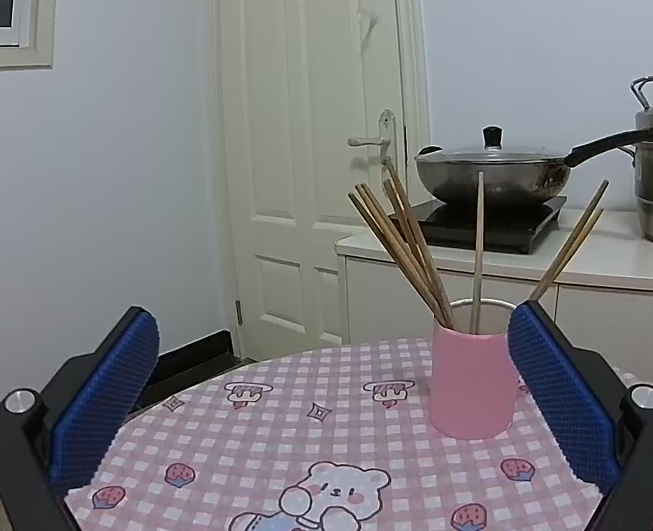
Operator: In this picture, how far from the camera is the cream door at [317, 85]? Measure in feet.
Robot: 4.4 feet
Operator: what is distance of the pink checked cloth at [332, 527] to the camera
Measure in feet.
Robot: 0.9 feet
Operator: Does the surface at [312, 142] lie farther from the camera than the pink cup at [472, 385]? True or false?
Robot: true
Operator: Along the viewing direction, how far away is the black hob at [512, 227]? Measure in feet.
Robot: 2.2 feet
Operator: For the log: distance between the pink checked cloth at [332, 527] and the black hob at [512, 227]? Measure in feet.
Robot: 1.8 feet
